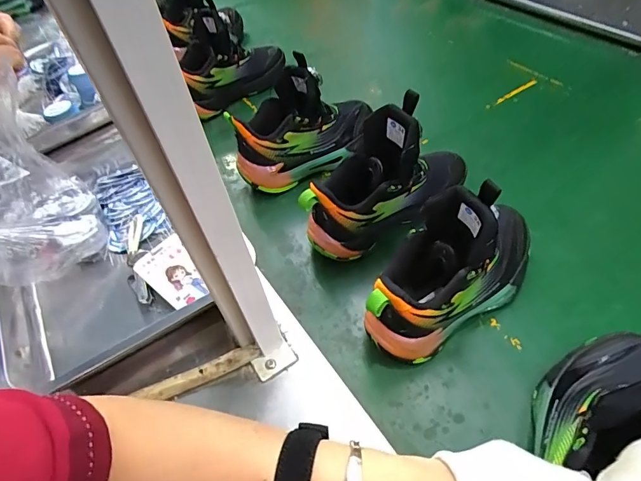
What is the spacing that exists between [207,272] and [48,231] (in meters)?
0.271

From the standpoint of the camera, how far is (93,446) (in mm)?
241

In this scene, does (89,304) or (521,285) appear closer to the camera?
(521,285)

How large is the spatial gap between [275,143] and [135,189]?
7.96 inches

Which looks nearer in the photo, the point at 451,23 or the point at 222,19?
the point at 222,19

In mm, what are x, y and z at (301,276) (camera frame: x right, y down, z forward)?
(-23, 45, 511)

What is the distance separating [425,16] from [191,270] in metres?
0.909

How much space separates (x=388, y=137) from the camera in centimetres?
47.2

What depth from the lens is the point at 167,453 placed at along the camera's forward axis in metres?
0.248

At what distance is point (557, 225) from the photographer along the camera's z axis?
0.527 metres

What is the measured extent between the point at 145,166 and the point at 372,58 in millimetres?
965

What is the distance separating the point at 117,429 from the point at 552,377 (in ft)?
1.175

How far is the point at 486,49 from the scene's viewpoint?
103.9 centimetres

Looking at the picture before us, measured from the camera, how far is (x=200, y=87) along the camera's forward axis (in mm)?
698

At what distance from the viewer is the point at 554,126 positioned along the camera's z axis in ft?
2.079

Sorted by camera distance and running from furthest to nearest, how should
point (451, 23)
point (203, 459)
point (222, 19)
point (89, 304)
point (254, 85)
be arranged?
point (451, 23), point (254, 85), point (222, 19), point (89, 304), point (203, 459)

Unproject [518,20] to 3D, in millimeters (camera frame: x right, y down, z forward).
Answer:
(437, -487, 910)

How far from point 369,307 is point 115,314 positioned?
35.8cm

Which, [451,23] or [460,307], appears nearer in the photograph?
[460,307]

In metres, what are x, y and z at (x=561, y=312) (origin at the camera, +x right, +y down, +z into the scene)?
(0.264, 0.079, 0.450)

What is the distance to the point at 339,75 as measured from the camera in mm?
1012

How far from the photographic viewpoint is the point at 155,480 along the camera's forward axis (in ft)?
0.812

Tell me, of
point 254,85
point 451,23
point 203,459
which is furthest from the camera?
point 451,23
